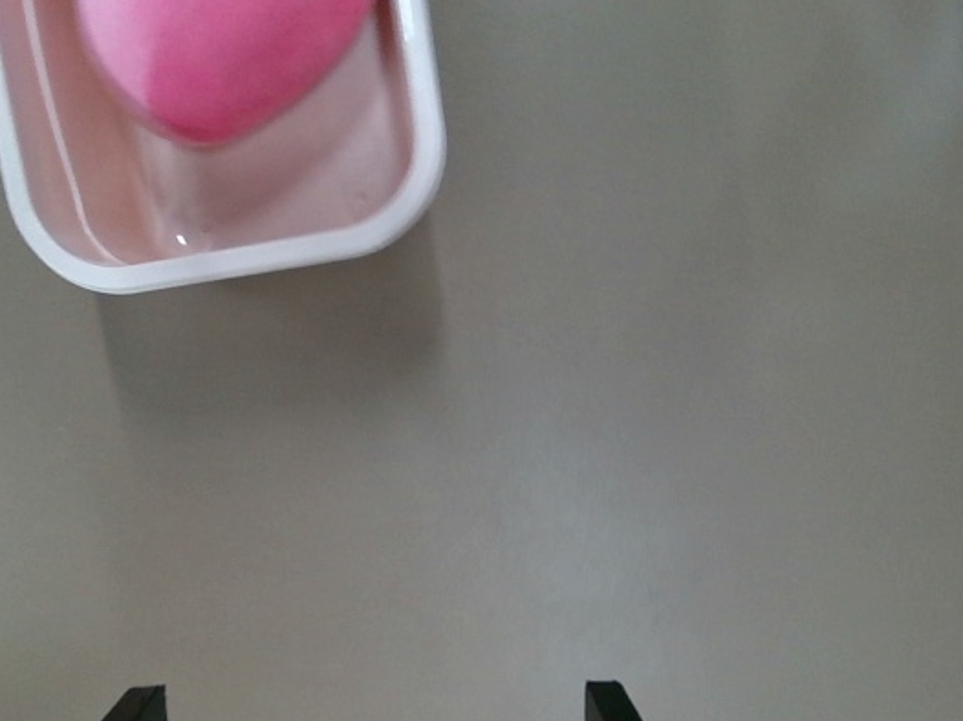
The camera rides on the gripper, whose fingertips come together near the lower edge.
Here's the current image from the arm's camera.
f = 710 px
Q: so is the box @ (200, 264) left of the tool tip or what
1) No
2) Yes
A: 2) Yes
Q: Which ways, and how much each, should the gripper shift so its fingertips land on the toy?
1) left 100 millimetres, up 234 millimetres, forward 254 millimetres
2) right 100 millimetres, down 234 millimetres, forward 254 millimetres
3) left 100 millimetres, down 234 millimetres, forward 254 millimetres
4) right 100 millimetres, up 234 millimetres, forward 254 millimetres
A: 1) left 100 millimetres, up 234 millimetres, forward 254 millimetres
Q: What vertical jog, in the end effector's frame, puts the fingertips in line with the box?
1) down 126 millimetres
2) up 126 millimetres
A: 2) up 126 millimetres
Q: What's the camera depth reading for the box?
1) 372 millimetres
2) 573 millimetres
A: 1) 372 millimetres
